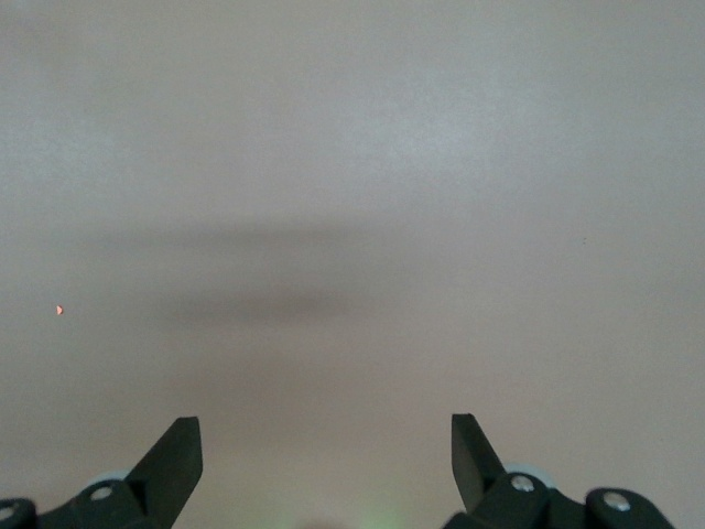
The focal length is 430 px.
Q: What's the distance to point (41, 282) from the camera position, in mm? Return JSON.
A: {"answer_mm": 635}
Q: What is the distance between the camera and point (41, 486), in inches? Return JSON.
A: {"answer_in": 27.9}
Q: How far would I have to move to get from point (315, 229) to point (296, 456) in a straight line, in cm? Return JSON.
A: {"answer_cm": 36.7}
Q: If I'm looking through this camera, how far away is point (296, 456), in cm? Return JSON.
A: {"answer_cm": 68.0}
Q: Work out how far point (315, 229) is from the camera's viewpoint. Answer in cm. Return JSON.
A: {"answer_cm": 60.6}
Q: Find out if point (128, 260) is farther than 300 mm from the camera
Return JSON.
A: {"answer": true}
